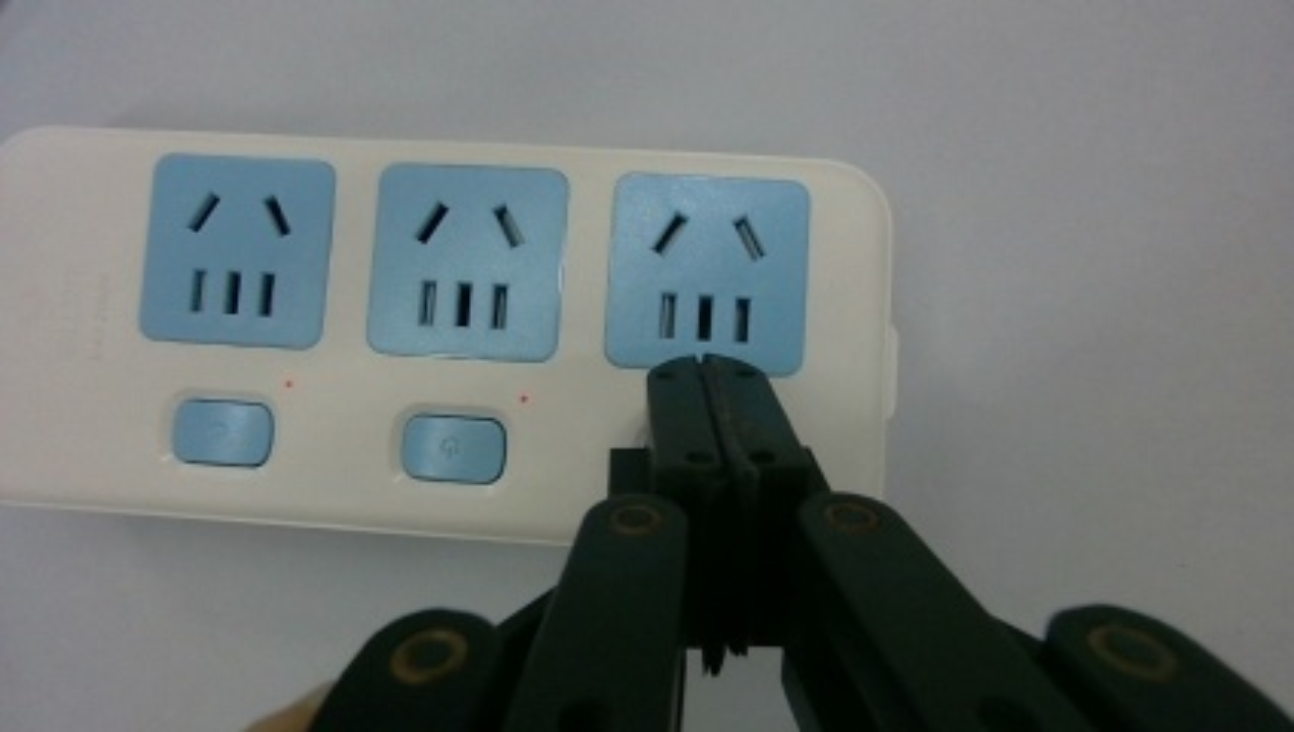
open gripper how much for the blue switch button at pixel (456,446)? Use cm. About 1.1 cm.
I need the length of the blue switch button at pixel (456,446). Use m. Approximately 0.018 m.
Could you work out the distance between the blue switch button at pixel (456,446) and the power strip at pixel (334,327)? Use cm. Looks like 3.1 cm.
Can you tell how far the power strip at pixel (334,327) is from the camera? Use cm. It's about 11.7 cm away.
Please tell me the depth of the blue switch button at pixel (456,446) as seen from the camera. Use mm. Roughly 115 mm.
